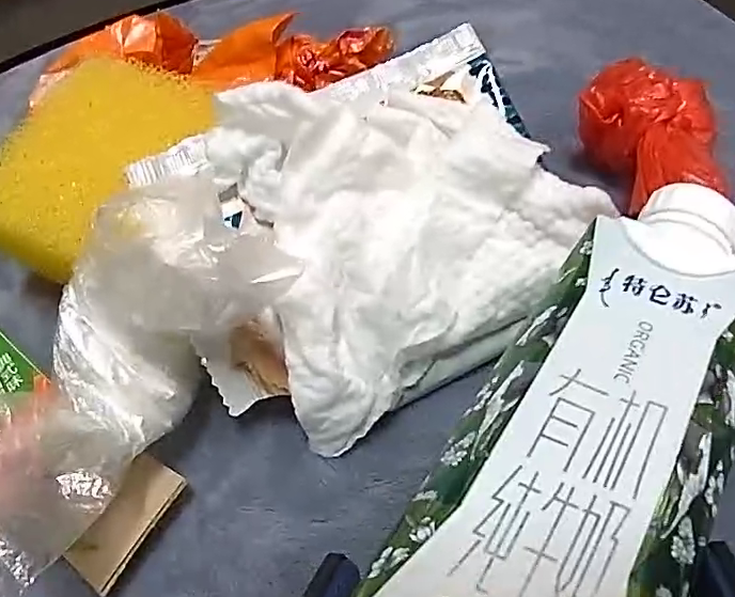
Measured from the camera, the green-and-white milk carton seen at (574, 442) is 0.10 m away.
From where the picture was taken, the surface at (715, 498) is about 0.10 m away.
The scene depth at the surface at (484, 134) is 0.18 m.
By my estimate, the surface at (102, 268) is 0.14 m from the camera.
Taking depth into account, the surface at (484, 134) and the green-and-white milk carton seen at (574, 442) are 0.10 m apart.
Looking at the surface at (354, 288) and the surface at (517, 565), the one further back is the surface at (354, 288).
